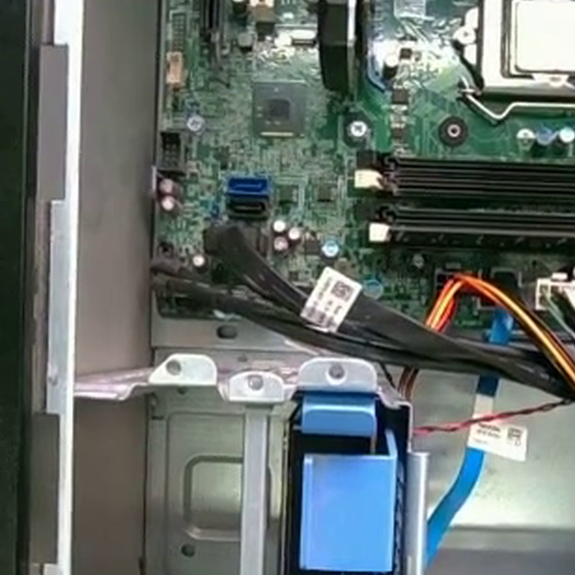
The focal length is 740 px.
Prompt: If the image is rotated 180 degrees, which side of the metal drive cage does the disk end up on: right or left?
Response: left

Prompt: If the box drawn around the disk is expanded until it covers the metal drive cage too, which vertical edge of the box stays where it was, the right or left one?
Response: right

